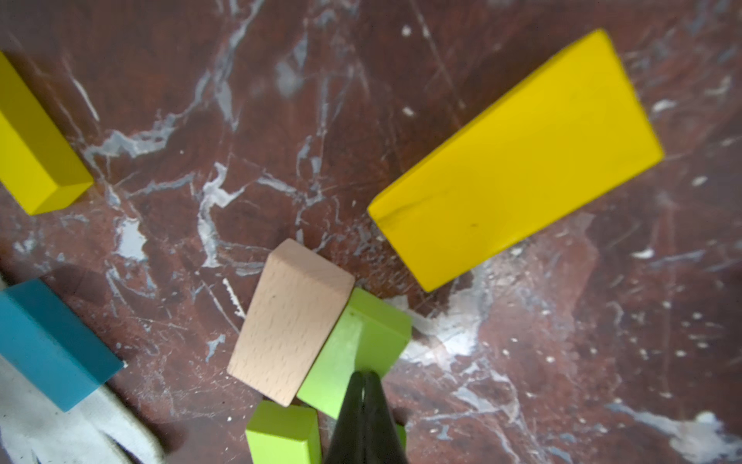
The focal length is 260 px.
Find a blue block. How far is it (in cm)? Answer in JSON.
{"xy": [65, 376], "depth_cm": 12.9}
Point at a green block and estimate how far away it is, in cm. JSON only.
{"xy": [369, 337], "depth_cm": 8.9}
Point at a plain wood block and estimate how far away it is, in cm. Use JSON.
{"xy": [302, 292], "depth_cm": 8.6}
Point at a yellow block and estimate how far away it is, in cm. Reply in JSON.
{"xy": [562, 139], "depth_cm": 5.8}
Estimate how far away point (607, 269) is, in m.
0.08
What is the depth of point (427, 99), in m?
0.07
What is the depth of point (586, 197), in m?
0.06
